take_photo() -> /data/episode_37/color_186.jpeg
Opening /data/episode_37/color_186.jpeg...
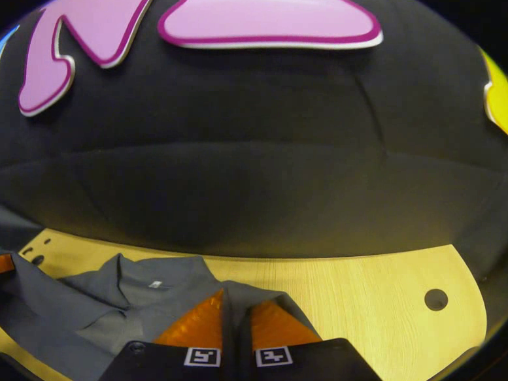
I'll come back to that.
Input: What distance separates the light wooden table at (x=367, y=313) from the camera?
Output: 22.2 centimeters.
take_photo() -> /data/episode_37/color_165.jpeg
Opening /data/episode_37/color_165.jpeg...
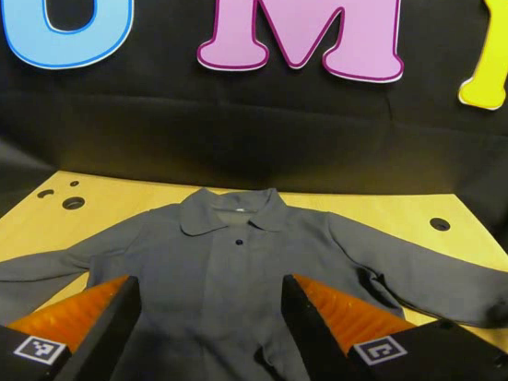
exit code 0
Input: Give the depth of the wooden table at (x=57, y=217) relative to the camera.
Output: 52.3 centimeters.
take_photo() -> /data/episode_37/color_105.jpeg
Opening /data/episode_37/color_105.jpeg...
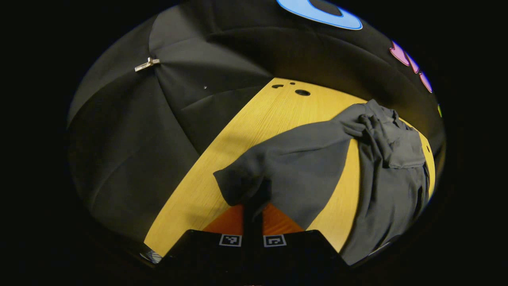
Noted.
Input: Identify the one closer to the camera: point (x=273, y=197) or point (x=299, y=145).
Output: Point (x=273, y=197).
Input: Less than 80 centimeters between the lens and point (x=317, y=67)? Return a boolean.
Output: True
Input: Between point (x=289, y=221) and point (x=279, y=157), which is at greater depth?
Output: Point (x=279, y=157).
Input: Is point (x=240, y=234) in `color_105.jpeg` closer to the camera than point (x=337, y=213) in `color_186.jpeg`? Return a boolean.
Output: True
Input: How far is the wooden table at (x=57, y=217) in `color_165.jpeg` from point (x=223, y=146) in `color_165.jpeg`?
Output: 39.6 centimeters.
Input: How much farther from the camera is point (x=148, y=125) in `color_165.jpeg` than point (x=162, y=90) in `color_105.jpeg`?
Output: 18.5 centimeters.
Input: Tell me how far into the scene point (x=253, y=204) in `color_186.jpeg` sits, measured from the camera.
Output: 22.6 centimeters.
